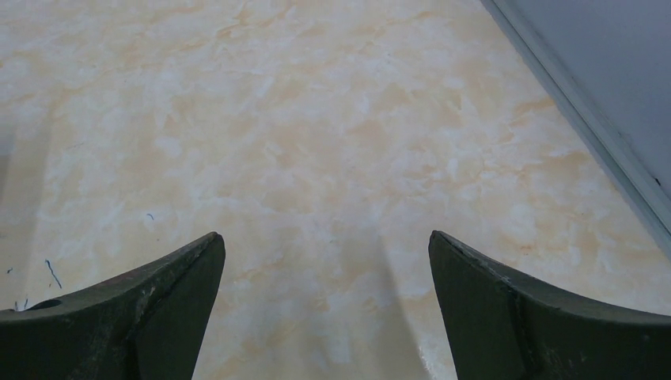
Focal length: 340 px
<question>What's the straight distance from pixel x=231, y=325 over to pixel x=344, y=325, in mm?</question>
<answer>About 65 mm, straight-line.</answer>
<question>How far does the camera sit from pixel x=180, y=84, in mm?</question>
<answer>The camera is 284 mm from pixel x=180, y=84.</answer>
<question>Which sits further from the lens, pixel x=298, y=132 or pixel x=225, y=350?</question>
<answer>I'd go with pixel x=298, y=132.</answer>
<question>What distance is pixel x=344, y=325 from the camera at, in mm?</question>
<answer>195 mm, roughly.</answer>
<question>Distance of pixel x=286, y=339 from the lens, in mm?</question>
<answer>193 mm, roughly.</answer>
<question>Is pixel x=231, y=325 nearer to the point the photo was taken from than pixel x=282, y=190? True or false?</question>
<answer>True</answer>
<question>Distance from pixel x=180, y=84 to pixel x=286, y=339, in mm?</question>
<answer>I get 221 mm.</answer>
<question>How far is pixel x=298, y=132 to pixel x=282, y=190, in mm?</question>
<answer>I get 49 mm.</answer>
